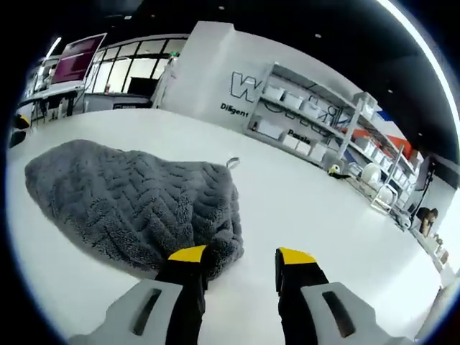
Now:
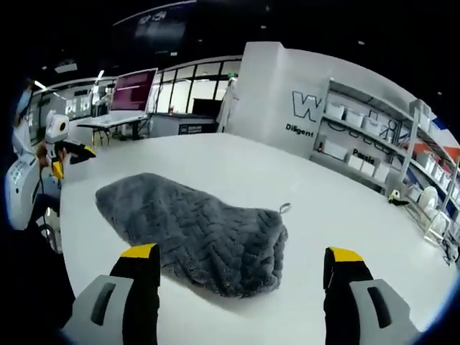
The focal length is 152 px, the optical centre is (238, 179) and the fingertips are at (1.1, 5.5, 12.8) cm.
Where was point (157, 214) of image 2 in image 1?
[82, 175]
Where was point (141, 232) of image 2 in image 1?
[63, 201]
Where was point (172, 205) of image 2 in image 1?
[101, 167]
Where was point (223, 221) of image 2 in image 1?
[161, 177]
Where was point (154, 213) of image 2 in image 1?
[79, 175]
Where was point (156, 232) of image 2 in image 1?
[80, 198]
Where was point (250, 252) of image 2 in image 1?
[202, 215]
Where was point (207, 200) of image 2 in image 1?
[140, 156]
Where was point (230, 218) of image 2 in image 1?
[169, 173]
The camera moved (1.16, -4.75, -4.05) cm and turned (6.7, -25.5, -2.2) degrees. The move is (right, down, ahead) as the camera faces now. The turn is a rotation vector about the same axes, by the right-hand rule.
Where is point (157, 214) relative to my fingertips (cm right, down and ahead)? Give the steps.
Same point in image 1: (82, 175)
Lens distortion: too large to triangulate
Depth by eye ≈ 21.0 cm
Right of the camera ≈ -12.7 cm
Down from the camera ≈ 5.5 cm
Offset = (right, down, depth) − fingertips = (-12.7, 5.5, 21.0) − (1.1, 5.5, 12.8) = (-13.8, 0.0, 8.2) cm
Is that point where the fingertips would close? no
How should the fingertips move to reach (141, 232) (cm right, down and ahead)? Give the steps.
Same point in image 1: (63, 201)
Lens distortion: too large to triangulate
Depth by eye ≈ 18.0 cm
Right of the camera ≈ -14.2 cm
Down from the camera ≈ 7.8 cm
Offset = (right, down, depth) − fingertips = (-14.2, 7.8, 18.0) − (1.1, 5.5, 12.8) = (-15.3, 2.3, 5.2) cm
Is that point where the fingertips would close? no
